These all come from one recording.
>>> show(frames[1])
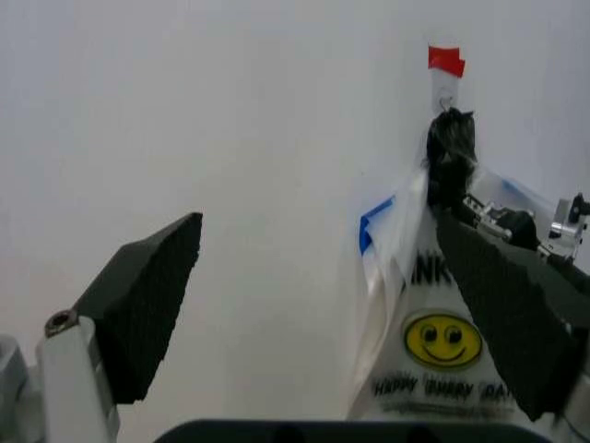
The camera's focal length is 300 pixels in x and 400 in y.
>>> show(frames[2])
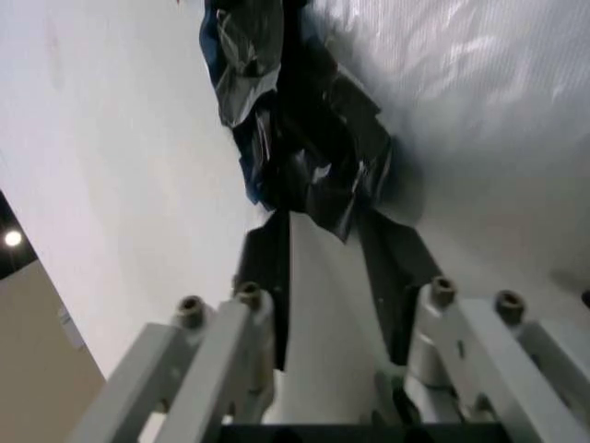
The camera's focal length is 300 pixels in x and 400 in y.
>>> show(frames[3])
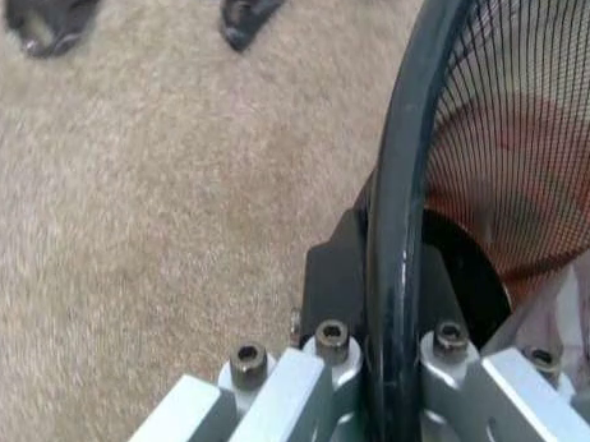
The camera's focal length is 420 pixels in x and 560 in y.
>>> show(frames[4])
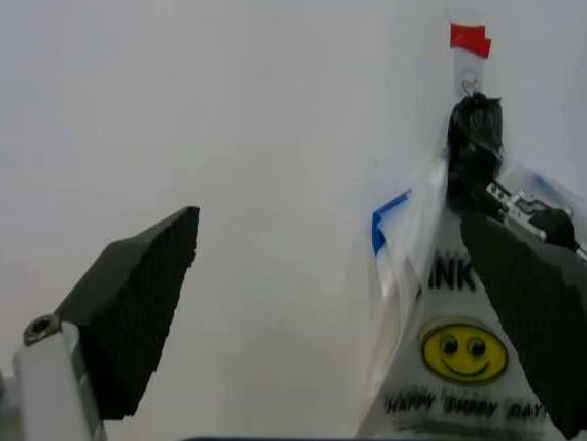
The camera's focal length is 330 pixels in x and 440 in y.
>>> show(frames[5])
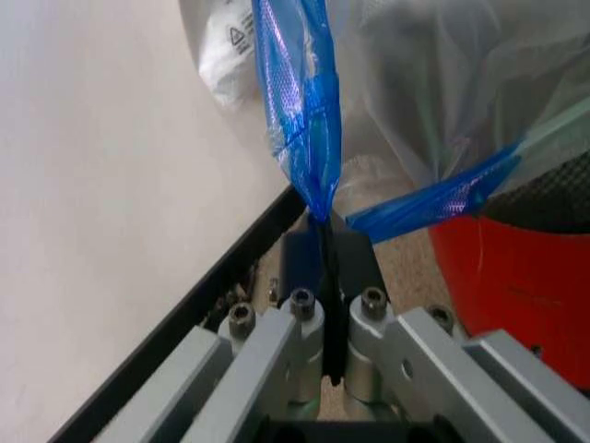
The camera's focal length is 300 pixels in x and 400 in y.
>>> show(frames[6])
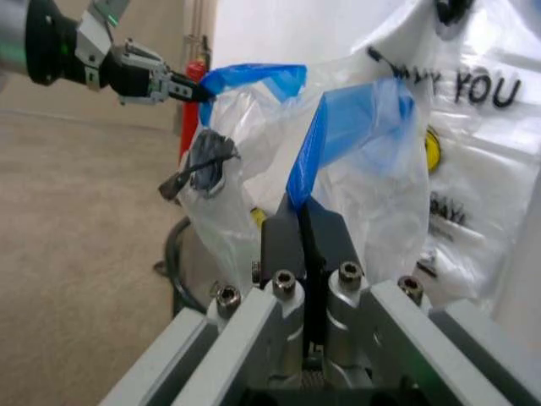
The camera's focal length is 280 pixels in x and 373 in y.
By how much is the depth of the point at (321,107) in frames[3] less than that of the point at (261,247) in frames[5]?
10.6 centimetres
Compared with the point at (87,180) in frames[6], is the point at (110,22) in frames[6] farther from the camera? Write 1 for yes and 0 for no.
0
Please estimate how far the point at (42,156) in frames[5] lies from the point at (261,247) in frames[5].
31.7 centimetres
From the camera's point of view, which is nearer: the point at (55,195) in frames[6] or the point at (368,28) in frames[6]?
the point at (368,28) in frames[6]
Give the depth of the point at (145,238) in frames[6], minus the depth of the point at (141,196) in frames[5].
40.3 centimetres
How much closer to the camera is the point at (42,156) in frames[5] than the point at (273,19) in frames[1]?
7.3 centimetres
